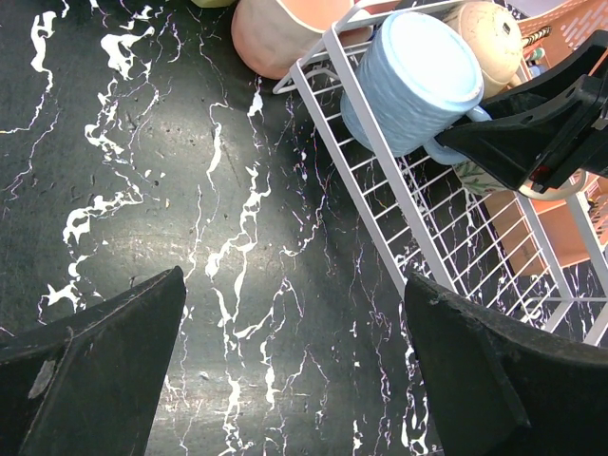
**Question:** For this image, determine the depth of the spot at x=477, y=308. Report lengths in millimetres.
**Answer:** 101 mm or so.

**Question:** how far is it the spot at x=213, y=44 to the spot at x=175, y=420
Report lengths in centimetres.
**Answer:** About 33.0 cm apart.

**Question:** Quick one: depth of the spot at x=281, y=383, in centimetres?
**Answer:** Roughly 33.1 cm from the viewpoint.

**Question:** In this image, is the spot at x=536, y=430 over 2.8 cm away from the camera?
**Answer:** yes

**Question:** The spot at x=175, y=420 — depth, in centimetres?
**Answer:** It's 28.3 cm away.

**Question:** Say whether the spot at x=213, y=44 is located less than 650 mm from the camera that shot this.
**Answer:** yes

